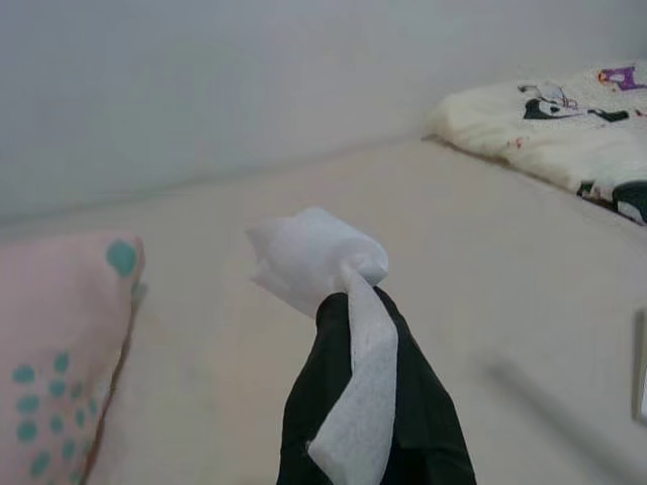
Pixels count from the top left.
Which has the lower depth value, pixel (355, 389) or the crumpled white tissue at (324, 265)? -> pixel (355, 389)
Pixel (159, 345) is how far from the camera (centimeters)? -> 42.0 centimeters.
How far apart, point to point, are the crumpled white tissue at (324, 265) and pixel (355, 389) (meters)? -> Somewhere around 0.058 meters.
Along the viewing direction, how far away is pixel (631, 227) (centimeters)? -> Roughly 50.1 centimeters from the viewpoint.
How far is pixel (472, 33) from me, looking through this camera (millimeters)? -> Somewhere near 852 millimeters.
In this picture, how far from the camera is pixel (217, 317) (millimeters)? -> I'd estimate 447 millimeters.
